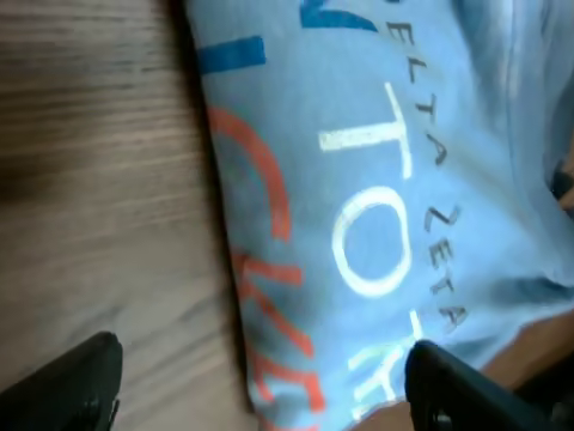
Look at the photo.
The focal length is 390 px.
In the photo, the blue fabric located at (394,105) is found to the right of the gripper.
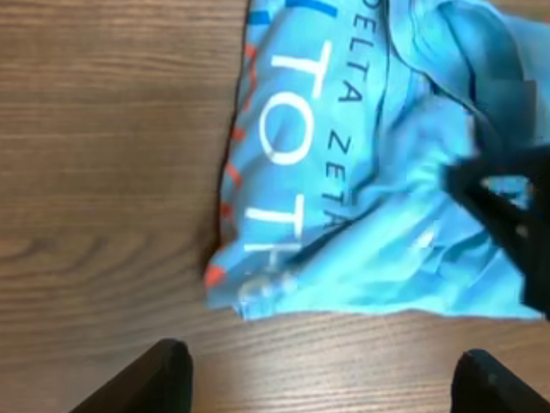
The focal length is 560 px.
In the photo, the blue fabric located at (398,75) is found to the right of the gripper.
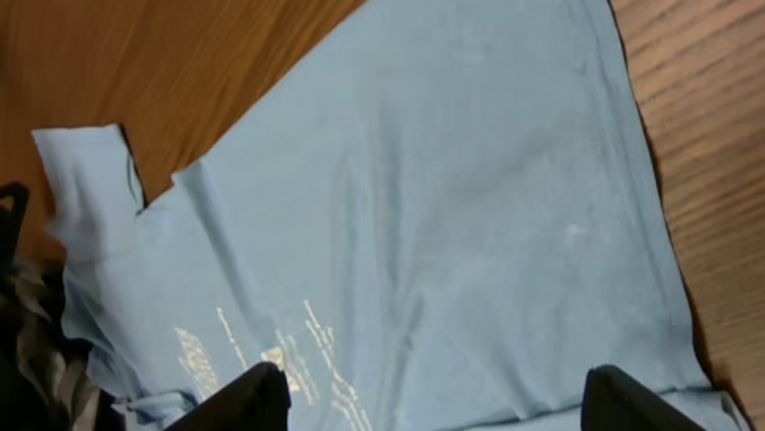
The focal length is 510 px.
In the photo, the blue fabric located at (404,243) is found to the left of the gripper.
